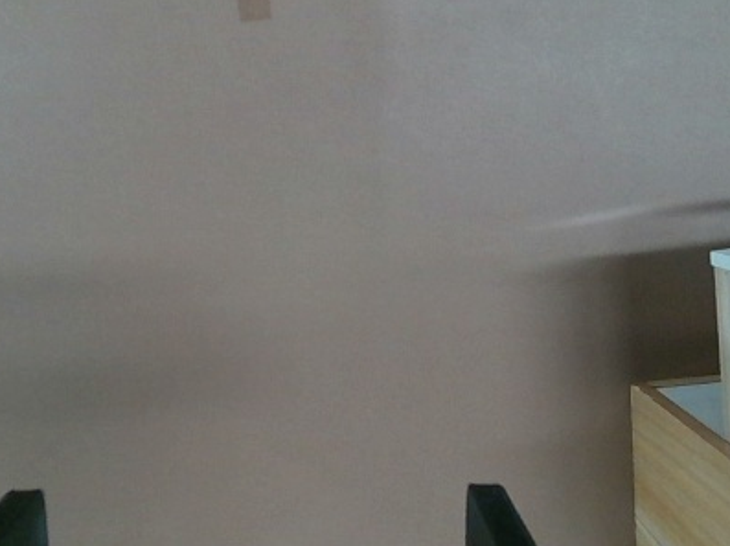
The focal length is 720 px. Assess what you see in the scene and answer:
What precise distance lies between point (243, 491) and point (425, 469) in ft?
0.49

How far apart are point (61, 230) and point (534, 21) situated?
39.6cm

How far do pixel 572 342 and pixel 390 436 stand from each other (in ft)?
0.54

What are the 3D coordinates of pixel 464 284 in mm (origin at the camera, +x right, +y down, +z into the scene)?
(77, 8, 572)

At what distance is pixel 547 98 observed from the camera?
54.9cm

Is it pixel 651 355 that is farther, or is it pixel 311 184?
pixel 651 355

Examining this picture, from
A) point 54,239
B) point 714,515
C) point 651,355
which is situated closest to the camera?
point 714,515

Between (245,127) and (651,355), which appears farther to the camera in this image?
(651,355)

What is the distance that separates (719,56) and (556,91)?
0.13m

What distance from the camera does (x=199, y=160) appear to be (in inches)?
21.12

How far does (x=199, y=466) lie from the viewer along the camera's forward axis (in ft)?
1.92

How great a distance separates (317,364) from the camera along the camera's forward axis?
57.6cm

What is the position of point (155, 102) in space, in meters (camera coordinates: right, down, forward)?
(-0.160, -0.130, 0.525)

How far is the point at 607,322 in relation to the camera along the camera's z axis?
0.59 metres

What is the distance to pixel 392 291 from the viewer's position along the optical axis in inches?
22.39

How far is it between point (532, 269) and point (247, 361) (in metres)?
0.24

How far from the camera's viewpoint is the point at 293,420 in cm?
58.3

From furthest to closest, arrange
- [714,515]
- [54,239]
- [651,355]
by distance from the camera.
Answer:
[651,355] → [54,239] → [714,515]

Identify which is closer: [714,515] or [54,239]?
[714,515]

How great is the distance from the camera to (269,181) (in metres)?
0.54

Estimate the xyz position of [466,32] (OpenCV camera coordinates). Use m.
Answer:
(0.076, -0.181, 0.534)

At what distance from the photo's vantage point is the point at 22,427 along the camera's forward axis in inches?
22.32

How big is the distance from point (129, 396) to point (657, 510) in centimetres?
42.2
